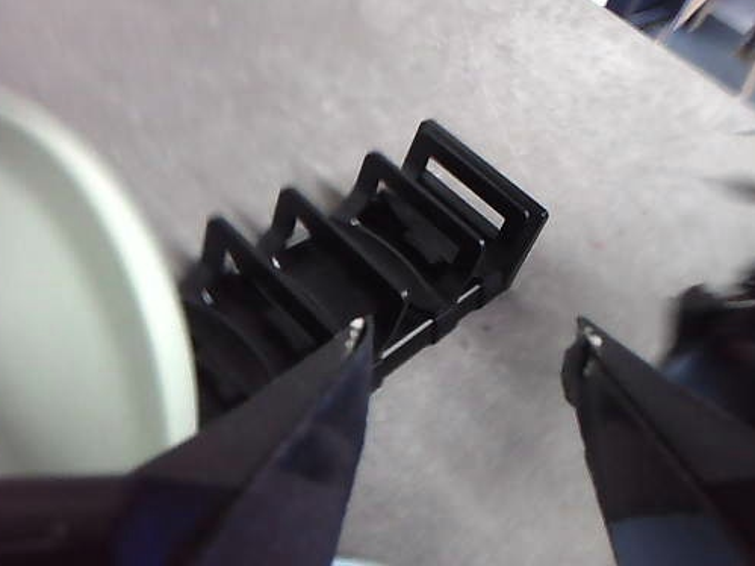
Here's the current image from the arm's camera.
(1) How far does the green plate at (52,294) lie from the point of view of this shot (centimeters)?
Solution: 26.1 cm.
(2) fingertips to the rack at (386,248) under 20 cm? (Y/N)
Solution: N.
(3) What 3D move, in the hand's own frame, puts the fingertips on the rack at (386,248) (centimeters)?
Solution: Left by 6.0 cm / down by 12.1 cm / forward by 32.1 cm.
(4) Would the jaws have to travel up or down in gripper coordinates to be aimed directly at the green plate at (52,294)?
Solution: Down.
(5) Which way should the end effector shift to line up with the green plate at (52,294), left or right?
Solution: Left.
